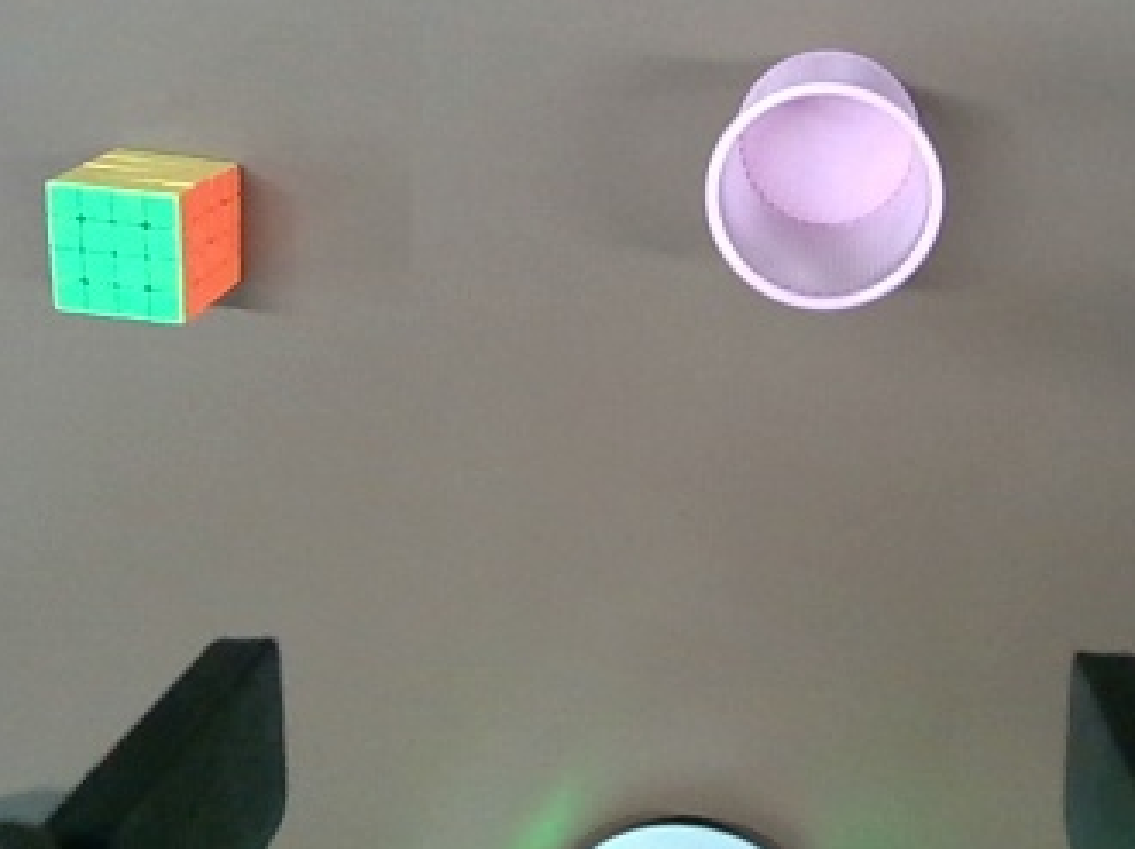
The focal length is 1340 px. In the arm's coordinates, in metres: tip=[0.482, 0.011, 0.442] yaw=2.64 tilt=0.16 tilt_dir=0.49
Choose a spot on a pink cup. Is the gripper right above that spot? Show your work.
Pink cup: pixel (820, 183)
Where the gripper would land: (823, 153)
Gap right in the image: about -0.002 m
Gap up in the image: about -0.013 m
Image right, in the arm's axes = (cos(yaw), sin(yaw)) = (cos(2.64), sin(2.64)) = (-0.877, 0.481)
Image up, in the arm's axes = (-sin(yaw), cos(yaw)) = (-0.481, -0.877)
Move = gap right * image right + gap up * image up = -0.002 * (-0.877, 0.481) + (-0.013) * (-0.481, -0.877) = (0.008, 0.010) m
New position = tip + move = (0.482, 0.011) + (0.008, 0.010) = (0.490, 0.021) m
Length of the move = sqrt(0.008^2 + 0.010^2) = 0.013 m
Lined up (within 0.02 m)? 0.013 < 0.02, so yes
